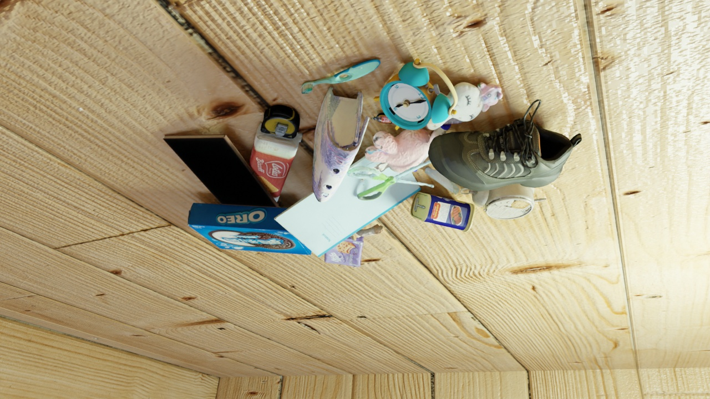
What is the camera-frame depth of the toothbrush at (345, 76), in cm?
74.9
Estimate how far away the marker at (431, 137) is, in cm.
88.7
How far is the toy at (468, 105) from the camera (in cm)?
76.5
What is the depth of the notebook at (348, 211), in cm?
96.6
